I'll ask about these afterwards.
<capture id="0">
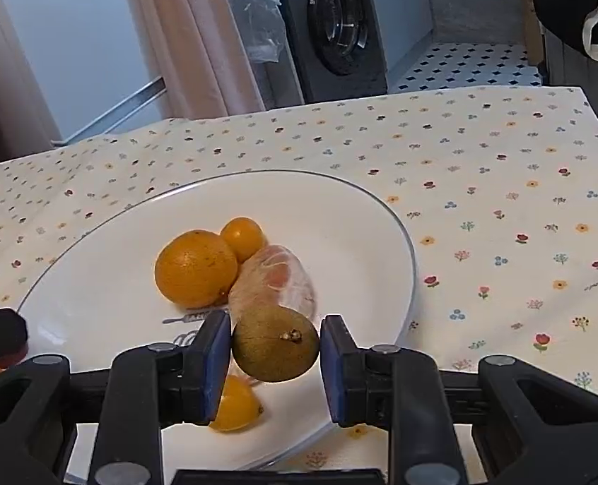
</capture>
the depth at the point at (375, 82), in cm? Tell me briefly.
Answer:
Estimated at 205.9 cm.
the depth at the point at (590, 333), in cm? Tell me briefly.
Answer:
Roughly 19.7 cm from the viewpoint.
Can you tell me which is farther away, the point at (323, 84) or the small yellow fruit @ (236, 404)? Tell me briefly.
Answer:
Farther: the point at (323, 84)
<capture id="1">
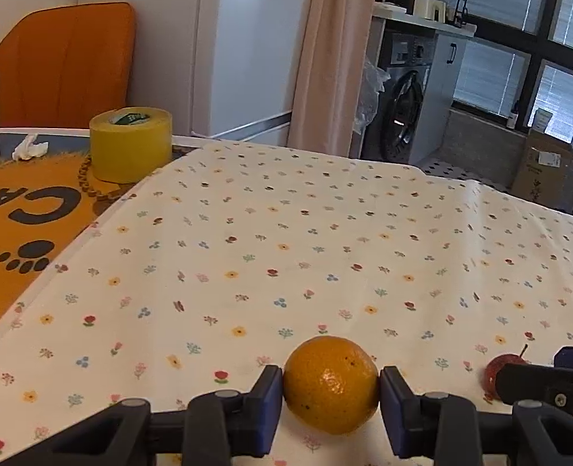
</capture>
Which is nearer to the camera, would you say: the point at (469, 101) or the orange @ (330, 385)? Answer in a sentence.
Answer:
I'd say the orange @ (330, 385).
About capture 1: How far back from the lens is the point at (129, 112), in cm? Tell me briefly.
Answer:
Around 39.6 cm.
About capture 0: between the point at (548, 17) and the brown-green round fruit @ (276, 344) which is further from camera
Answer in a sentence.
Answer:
The point at (548, 17), it's more distant.
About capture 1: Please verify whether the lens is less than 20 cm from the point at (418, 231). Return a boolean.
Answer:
False
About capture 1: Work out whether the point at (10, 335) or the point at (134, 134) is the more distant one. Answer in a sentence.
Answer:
The farther one is the point at (134, 134).
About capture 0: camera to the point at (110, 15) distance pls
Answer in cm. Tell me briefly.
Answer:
106.0 cm.
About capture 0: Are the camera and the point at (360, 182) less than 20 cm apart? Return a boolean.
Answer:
False
